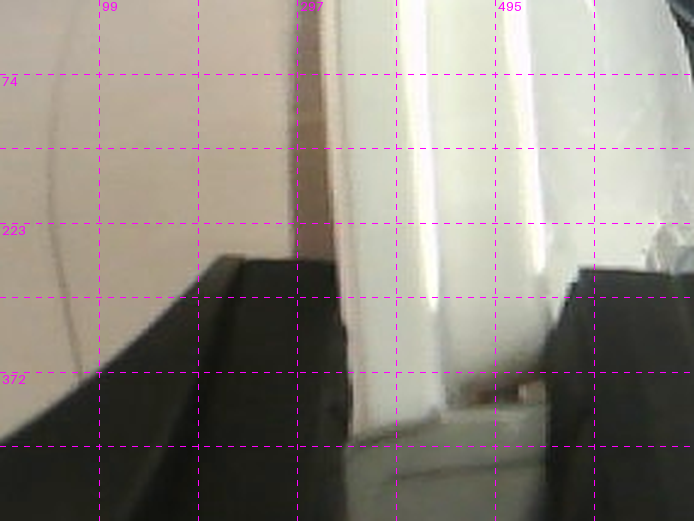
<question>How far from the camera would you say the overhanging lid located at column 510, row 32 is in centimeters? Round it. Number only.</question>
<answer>12</answer>
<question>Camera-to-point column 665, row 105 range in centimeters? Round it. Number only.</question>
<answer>20</answer>
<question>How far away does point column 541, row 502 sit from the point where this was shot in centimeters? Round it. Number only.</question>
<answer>11</answer>
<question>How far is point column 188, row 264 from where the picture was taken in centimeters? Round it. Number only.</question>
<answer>14</answer>
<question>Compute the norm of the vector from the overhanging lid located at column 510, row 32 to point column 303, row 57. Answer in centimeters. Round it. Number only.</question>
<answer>3</answer>
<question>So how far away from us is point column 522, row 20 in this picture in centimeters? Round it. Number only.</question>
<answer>12</answer>
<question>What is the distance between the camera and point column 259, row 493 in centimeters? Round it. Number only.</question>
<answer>9</answer>
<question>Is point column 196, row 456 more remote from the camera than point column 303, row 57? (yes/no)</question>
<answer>no</answer>
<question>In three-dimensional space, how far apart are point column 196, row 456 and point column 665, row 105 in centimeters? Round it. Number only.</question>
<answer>13</answer>
